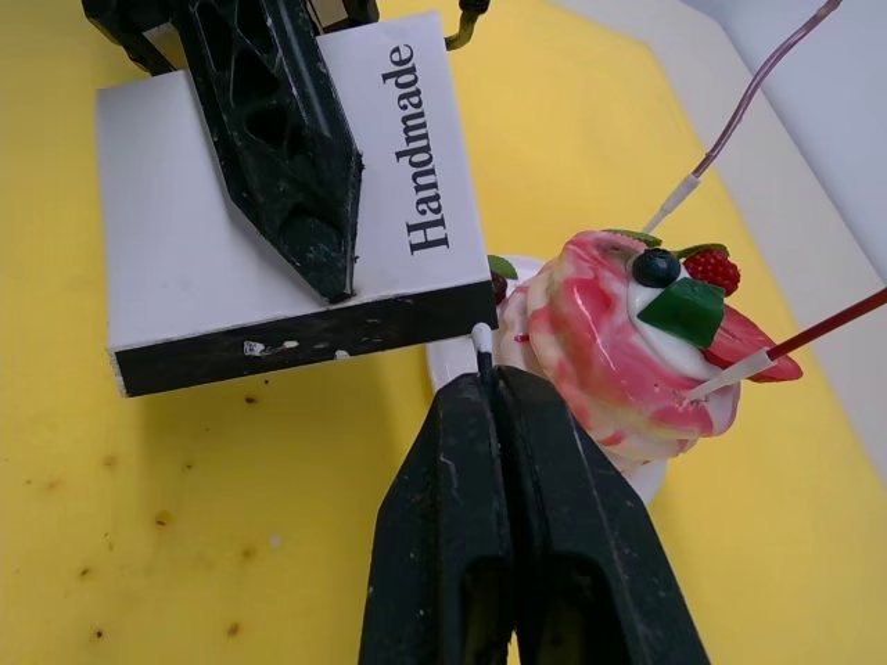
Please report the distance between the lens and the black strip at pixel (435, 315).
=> Maybe 0.112 meters.
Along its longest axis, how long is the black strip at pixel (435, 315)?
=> That's around 0.079 meters.
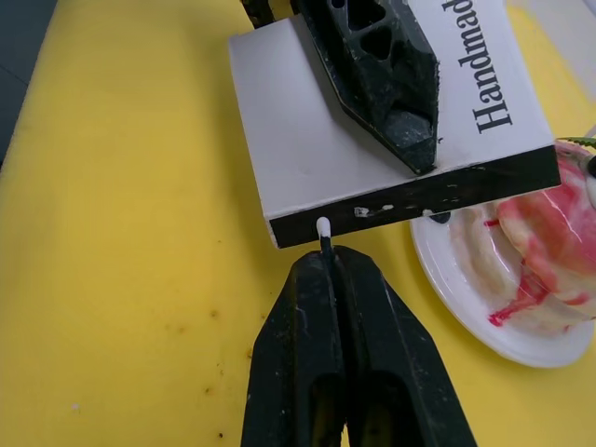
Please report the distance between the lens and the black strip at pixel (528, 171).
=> Maybe 0.099 meters.
